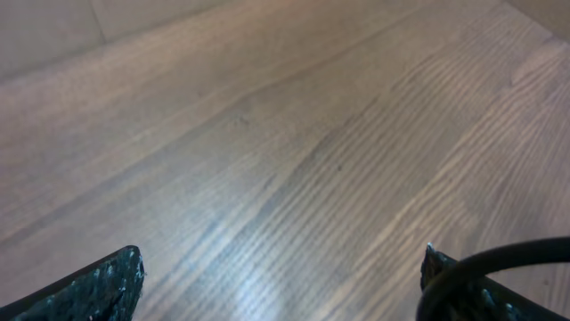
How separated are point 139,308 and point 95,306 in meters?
0.182

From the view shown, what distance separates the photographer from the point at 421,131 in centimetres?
38.2

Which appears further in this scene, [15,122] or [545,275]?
[545,275]

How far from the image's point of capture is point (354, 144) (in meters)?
0.348

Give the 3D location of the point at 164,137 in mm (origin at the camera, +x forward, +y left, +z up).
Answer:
(300, 127, 24)

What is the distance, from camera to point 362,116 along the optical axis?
37.3 cm

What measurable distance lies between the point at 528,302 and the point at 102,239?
27.7 cm

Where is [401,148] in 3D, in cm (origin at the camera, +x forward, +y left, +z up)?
(36.1, -14.4, 1.6)

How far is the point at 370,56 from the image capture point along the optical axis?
1.433 ft

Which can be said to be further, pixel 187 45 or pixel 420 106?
pixel 420 106

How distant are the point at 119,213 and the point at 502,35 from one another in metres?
0.704

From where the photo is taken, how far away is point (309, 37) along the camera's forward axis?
42.9 cm

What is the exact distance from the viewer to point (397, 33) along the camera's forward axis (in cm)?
48.3

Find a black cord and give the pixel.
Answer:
(508, 259)

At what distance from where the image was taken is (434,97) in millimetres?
422

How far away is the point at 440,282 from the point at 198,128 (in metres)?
0.279

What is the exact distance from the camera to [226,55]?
0.375 meters

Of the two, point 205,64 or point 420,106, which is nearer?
point 205,64
